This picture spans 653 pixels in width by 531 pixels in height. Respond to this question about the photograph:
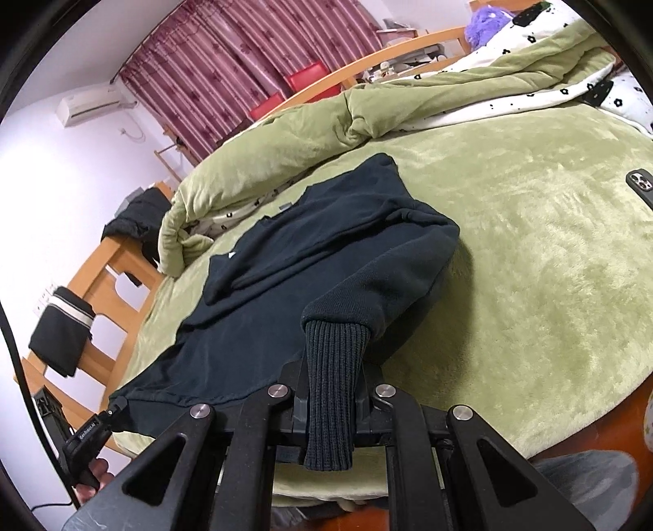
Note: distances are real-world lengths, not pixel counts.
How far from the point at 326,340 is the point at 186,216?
0.955 meters

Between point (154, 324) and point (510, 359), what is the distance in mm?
1005

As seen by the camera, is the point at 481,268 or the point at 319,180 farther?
the point at 319,180

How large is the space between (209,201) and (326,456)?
867 mm

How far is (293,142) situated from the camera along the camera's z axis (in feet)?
2.202

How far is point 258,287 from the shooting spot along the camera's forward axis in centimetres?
42.6

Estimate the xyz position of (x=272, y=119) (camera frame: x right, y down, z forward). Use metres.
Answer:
(-0.213, -0.570, 0.758)

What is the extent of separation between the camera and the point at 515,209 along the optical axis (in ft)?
0.764

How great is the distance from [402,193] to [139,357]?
90.2 cm

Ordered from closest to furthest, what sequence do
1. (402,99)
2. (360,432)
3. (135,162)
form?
(360,432) < (402,99) < (135,162)

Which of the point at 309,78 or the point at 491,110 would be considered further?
the point at 309,78

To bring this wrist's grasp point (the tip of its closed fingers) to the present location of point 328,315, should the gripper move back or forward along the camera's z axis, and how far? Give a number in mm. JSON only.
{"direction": "back", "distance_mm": 22}

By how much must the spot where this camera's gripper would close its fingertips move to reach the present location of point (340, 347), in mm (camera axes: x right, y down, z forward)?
(2, -10, -34)

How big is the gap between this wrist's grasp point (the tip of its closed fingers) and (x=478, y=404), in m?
0.126

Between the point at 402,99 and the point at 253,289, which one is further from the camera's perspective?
the point at 402,99

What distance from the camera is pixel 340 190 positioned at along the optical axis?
48.3 centimetres

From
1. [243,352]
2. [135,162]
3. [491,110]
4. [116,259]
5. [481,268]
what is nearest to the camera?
[481,268]

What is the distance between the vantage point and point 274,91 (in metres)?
1.777

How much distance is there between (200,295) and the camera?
0.611 metres

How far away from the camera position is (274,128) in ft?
2.306

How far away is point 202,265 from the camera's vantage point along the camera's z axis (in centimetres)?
78.7

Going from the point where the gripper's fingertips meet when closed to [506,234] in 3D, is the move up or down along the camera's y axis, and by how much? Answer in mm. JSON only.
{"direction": "up", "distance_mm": 85}

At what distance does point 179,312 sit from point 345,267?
574 millimetres

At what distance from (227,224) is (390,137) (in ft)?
2.141

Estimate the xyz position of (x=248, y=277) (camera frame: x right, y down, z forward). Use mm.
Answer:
(-157, -1, 458)

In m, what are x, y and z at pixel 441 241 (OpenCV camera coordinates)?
(0.096, -0.033, 0.204)

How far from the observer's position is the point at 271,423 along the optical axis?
69mm
